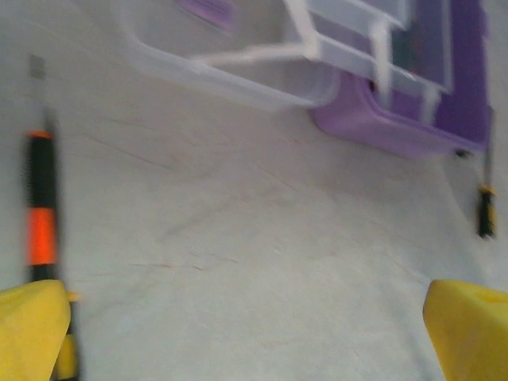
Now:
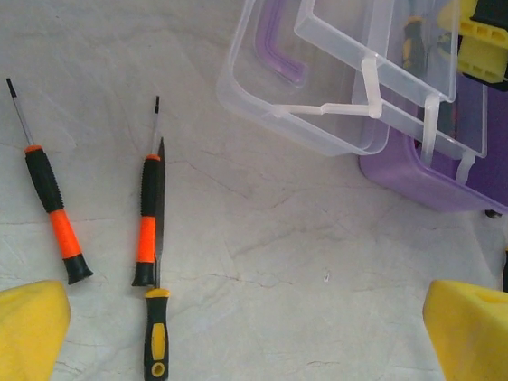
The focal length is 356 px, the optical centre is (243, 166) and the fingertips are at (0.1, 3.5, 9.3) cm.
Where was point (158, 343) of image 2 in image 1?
[65, 359]
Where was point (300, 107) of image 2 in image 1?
[221, 57]
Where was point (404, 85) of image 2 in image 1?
[342, 10]
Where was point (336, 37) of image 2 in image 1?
out of view
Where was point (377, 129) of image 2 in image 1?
[324, 74]
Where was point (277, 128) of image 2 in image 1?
[201, 85]
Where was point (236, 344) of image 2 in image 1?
[173, 339]
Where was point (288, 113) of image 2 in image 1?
[210, 67]
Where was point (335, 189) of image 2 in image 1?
[282, 147]
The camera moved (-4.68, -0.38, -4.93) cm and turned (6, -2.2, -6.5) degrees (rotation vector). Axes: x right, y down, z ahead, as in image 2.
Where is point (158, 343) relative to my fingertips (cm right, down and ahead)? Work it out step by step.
Same point in image 1: (65, 359)
Lens distortion: small
Corrected for the turn = (65, 359) rotated by (-6, 2.2, 6.5) degrees = (48, 383)
Parallax in x = 48 - 158 = -110 px
Pixels from centre = 48 - 243 = -195 px
Depth = (focal length * move right - pixels from centre * move ahead) / parallax = (356 * (-4.68) - (-195) * (-4.93)) / (-110) = (-1666.08 - 961.35) / (-110) = -2627.43 / (-110) = 23.9 cm
Right of the camera = (x - centre x) * depth / focal length = (158 - 243) * 23.9 / 356 = -5.7 cm
Down from the camera = (y - centre y) * depth / focal length = (343 - 166) * 23.9 / 356 = 11.9 cm
Offset = (right, down, depth) - fingertips = (-5.7, 11.9, 23.9) - (0.1, 3.5, 9.3) = (-5.8, 8.4, 14.6) cm
Would closing now pinch that exact spot? no
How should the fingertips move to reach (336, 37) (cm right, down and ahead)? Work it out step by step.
Same point in image 1: out of view, so can't triangulate
Depth ~ 21.4 cm
Right of the camera = (x - centre x) * depth / focal length = (336 - 243) * 21.4 / 356 = 5.6 cm
Down from the camera = (y - centre y) * depth / focal length = (37 - 166) * 21.4 / 356 = -7.8 cm
Offset = (right, down, depth) - fingertips = (5.6, -7.8, 21.4) - (0.1, 3.5, 9.3) = (5.5, -11.3, 12.1) cm
Would closing now pinch that exact spot? no
